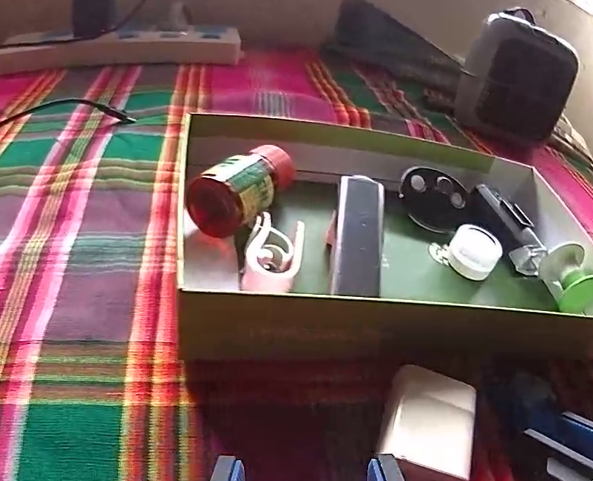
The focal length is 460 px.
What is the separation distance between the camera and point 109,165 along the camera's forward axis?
255mm

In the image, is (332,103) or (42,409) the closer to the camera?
(42,409)

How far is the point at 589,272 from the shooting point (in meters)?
0.245

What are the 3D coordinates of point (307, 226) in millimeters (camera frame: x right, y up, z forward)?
(6, 7, 240)

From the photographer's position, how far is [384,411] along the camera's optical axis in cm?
15.0

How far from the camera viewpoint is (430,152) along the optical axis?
0.941 feet

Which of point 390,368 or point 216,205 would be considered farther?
point 216,205

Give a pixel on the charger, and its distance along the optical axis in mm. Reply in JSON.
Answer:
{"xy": [429, 434], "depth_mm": 138}

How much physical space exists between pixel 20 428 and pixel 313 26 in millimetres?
539

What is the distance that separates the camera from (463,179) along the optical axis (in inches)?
11.86

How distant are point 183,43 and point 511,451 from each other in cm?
43.3

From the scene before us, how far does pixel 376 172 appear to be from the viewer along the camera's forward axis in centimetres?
28.6

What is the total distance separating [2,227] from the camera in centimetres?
20.6

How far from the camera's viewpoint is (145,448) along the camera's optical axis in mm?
134

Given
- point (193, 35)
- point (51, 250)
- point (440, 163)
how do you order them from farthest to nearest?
point (193, 35) → point (440, 163) → point (51, 250)

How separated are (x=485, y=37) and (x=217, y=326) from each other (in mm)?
389

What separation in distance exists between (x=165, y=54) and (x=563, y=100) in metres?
0.400

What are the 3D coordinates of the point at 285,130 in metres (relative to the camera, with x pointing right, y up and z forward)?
(-0.007, 0.065, 0.264)
